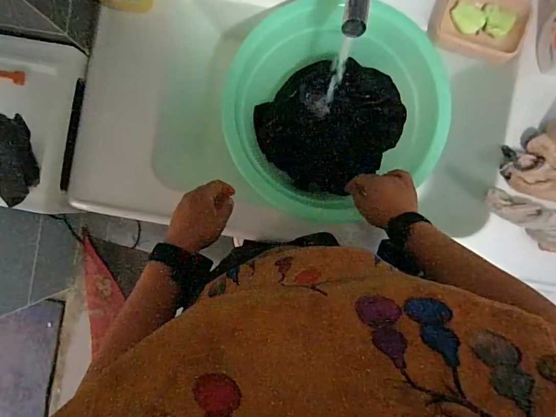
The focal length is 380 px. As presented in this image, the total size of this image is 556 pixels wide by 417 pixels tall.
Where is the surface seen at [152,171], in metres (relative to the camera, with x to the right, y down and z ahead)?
(-0.235, -0.069, 0.684)

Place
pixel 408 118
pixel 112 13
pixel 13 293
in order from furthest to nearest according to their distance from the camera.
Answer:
pixel 13 293
pixel 408 118
pixel 112 13

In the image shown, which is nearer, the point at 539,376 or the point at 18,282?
the point at 539,376

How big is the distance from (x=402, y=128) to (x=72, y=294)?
4.232 feet

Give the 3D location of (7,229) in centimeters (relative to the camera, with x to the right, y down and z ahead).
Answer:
(-75.8, 5.9, 99.5)

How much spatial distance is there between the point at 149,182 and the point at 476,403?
0.627 m

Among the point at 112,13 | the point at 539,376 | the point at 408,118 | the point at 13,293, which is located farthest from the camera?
the point at 13,293

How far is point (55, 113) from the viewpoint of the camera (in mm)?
559

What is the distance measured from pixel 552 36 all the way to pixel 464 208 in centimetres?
26.9

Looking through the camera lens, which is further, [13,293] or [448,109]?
[13,293]

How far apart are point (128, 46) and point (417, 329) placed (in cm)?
61.3

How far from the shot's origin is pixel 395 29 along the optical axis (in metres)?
0.598

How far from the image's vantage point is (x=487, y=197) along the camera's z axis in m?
0.573

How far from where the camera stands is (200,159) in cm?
73.9

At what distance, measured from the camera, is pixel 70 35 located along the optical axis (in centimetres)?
53.4

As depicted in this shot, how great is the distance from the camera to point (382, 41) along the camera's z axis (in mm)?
626

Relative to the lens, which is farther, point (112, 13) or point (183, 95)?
point (183, 95)

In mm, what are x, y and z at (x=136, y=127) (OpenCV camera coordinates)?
(-254, -144, 651)

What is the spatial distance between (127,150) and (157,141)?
0.184 ft

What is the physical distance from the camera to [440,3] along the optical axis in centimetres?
58.4

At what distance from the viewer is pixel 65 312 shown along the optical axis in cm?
135.4

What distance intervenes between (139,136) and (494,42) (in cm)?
58.4

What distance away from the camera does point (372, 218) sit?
1.796ft
